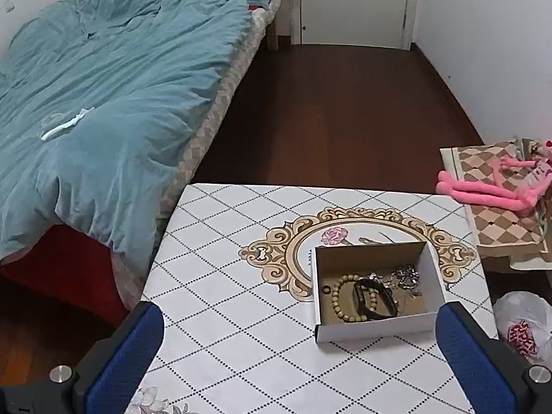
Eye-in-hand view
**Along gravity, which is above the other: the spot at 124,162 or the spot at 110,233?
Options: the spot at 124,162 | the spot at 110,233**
the spot at 124,162

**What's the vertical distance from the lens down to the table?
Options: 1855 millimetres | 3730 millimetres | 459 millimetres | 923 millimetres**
459 millimetres

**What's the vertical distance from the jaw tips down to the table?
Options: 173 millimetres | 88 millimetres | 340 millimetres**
340 millimetres

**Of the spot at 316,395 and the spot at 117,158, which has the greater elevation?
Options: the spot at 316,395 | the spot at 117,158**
the spot at 117,158

